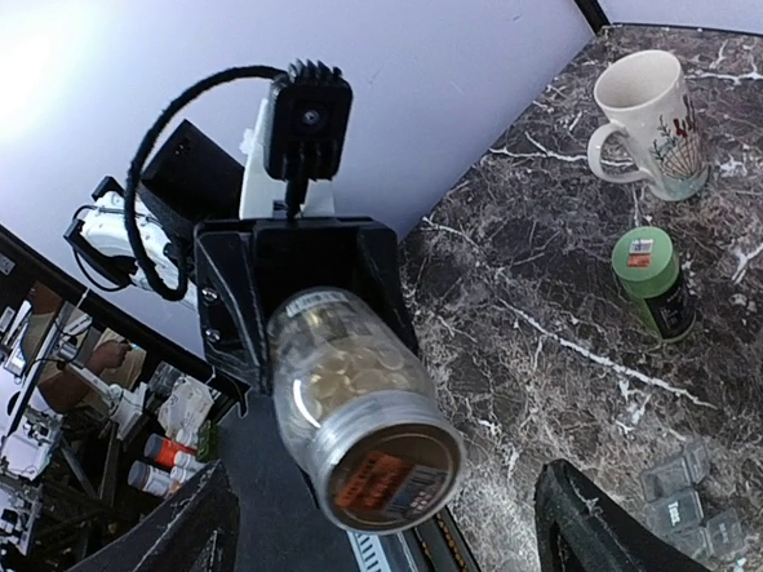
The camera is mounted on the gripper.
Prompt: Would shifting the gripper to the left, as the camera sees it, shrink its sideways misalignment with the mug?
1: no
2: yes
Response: 1

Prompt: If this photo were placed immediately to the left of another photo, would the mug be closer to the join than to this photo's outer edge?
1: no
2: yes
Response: 2

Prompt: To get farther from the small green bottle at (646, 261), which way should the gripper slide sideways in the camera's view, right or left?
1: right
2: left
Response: 2

